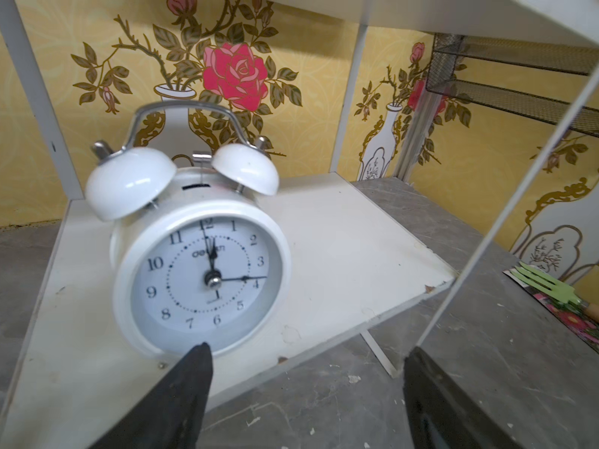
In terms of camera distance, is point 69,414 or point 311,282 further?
point 311,282

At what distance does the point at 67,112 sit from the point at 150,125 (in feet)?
0.363

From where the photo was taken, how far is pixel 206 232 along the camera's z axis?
110 millimetres

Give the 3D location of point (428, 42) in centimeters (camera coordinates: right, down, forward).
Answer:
(33.8, -44.5, 63.8)

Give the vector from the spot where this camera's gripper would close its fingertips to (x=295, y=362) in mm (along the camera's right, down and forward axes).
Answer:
(-3, 27, 52)

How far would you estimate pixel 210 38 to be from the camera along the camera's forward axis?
42.5 centimetres

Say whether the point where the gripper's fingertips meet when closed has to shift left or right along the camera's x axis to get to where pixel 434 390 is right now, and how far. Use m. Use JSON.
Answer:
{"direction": "right", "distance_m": 0.038}

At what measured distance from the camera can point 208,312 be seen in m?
0.124

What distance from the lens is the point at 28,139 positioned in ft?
1.268

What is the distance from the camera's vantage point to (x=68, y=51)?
0.356 metres

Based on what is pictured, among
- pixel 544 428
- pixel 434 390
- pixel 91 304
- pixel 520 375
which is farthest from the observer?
pixel 520 375

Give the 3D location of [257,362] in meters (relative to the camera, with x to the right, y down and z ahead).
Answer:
(-0.023, 0.071, 0.140)

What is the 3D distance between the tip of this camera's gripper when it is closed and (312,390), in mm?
227

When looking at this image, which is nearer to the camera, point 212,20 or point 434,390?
point 434,390

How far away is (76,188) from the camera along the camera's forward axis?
0.221 meters

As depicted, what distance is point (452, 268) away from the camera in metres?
0.224

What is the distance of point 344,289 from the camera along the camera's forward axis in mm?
189

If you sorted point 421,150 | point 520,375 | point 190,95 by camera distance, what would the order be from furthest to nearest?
point 421,150 → point 190,95 → point 520,375

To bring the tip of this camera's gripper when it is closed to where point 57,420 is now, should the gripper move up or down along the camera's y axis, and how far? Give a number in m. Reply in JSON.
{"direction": "down", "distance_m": 0.030}

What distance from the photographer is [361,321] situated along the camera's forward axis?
0.169m

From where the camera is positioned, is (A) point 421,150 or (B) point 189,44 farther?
(A) point 421,150

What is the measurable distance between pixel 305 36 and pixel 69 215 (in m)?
0.493

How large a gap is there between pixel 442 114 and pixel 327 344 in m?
0.773

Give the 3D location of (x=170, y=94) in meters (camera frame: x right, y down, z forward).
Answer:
(-0.227, -0.216, 0.439)

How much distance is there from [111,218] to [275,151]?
0.533 m

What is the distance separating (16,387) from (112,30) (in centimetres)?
44.3

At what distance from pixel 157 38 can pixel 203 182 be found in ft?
1.391
